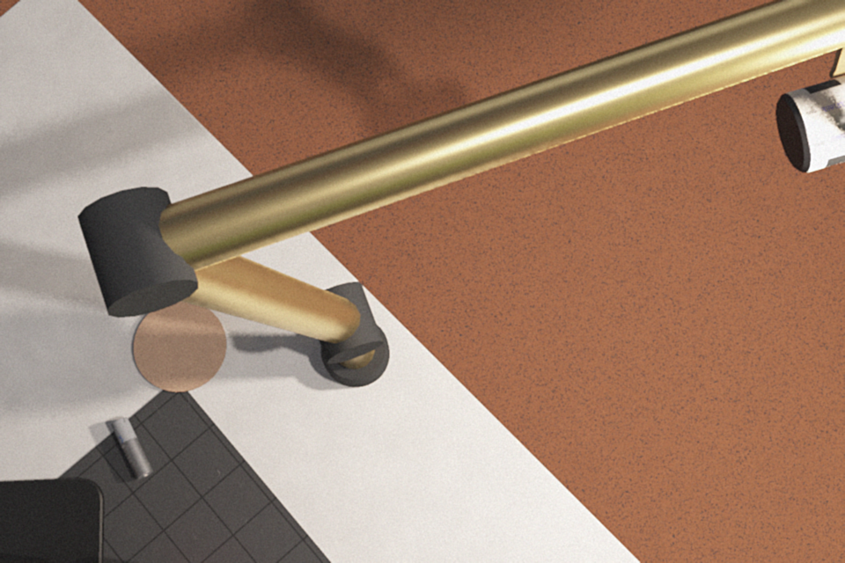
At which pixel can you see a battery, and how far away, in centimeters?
(132, 448), 120.1 centimeters

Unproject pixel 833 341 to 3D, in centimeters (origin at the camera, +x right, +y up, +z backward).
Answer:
(76.8, -11.3, -213.2)

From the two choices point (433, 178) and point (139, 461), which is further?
point (139, 461)

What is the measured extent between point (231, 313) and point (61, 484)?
503 millimetres

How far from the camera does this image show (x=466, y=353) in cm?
213.3

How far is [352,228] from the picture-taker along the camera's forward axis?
219.0cm

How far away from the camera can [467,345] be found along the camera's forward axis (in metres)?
2.136

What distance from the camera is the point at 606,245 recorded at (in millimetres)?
2178

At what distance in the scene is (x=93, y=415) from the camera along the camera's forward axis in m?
1.229

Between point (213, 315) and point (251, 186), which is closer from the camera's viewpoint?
point (251, 186)

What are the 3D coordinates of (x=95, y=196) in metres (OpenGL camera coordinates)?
(-0.368, 0.096, -1.286)

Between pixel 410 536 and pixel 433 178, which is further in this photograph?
pixel 410 536

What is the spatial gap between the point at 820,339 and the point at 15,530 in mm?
1508

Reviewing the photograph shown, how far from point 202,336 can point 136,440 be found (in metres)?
0.130

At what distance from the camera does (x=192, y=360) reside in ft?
4.056

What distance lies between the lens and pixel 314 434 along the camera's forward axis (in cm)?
122.3

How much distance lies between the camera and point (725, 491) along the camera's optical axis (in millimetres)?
2071

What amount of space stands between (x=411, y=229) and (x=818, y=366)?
2.629ft
